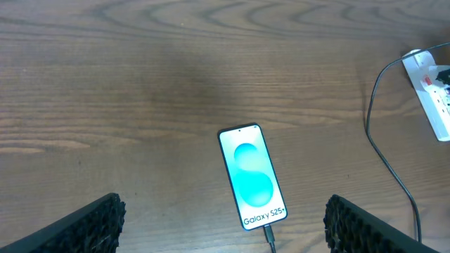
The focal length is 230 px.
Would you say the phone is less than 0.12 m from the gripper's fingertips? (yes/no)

No.

